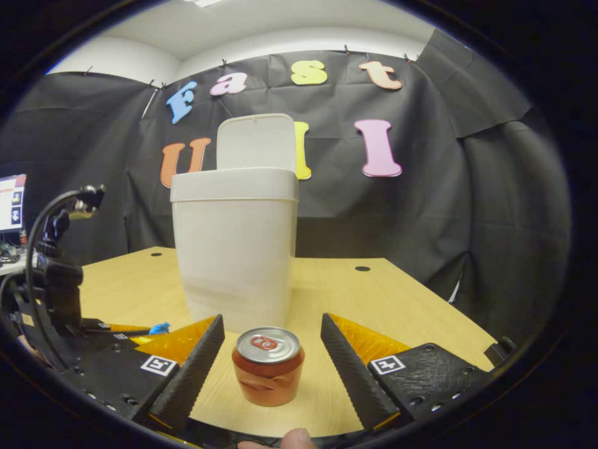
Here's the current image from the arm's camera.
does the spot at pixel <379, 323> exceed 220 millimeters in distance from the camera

Yes.

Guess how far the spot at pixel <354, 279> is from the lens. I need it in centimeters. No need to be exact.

Maybe 57 centimeters.

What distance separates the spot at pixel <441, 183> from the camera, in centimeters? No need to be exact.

69 centimeters.

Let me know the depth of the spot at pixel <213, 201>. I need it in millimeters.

The spot at pixel <213, 201> sits about 260 millimeters away.

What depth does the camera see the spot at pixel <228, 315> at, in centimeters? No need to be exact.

29 centimeters from the camera.

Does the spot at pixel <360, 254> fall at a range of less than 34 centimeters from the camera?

No.

